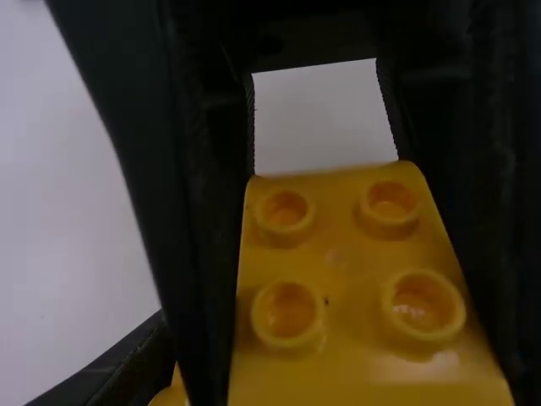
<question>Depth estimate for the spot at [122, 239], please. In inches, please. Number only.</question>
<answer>5.2</answer>
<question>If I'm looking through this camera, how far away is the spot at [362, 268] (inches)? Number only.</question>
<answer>2.0</answer>
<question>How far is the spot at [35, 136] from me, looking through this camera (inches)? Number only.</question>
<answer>7.1</answer>
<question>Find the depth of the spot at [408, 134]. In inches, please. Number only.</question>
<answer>2.6</answer>
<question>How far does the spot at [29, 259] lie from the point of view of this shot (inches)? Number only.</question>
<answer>5.0</answer>
